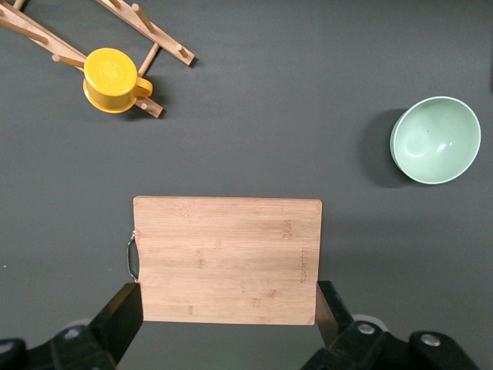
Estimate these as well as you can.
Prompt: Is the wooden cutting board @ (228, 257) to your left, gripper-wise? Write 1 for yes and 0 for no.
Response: 1

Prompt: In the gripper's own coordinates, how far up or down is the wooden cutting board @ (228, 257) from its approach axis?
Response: down by 3.7 inches

